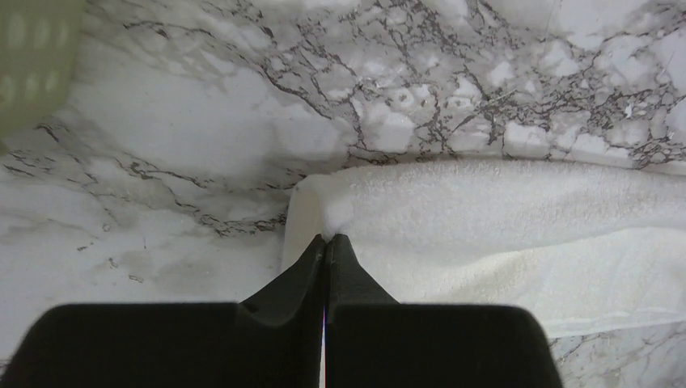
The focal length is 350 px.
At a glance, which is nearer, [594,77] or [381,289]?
[381,289]

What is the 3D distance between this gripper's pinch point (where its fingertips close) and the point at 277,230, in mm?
41

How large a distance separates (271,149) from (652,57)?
0.24 metres

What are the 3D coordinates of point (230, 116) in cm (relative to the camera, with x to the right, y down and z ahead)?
(-5.1, -3.6, 15.3)

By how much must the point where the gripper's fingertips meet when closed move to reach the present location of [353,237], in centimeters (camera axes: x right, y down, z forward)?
(1.1, 0.1, 3.1)

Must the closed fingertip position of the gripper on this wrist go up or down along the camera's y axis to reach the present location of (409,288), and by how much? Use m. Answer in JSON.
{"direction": "down", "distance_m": 0.037}

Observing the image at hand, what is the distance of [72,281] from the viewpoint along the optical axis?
0.16m

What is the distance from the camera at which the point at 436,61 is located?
17.5 cm

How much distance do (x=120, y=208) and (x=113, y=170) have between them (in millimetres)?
17

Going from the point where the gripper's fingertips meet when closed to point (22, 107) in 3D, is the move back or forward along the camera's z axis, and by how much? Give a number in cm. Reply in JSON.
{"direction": "back", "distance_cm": 5.3}

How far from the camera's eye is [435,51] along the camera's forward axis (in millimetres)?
172

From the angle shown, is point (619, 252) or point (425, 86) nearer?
point (425, 86)

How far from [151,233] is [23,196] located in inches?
1.89

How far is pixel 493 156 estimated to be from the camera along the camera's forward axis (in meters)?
0.21

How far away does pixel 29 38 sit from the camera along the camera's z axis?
0.291 ft

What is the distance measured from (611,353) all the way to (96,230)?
17.24 inches

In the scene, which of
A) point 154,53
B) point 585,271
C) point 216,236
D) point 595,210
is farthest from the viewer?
point 585,271

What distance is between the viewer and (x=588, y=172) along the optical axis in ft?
0.76

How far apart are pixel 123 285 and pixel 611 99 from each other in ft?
0.99

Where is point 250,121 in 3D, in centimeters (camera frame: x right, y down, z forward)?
(-4.3, -3.4, 15.7)

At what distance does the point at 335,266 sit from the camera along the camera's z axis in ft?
0.34

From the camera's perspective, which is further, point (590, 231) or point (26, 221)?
point (590, 231)

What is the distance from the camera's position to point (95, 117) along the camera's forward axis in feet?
0.45

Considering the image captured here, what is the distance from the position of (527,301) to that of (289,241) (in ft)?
0.63

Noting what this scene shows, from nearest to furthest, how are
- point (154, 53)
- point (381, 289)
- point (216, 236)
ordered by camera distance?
1. point (381, 289)
2. point (154, 53)
3. point (216, 236)

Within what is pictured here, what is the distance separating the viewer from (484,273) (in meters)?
0.23

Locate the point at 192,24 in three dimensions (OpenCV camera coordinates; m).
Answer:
(-0.060, -0.068, 0.137)
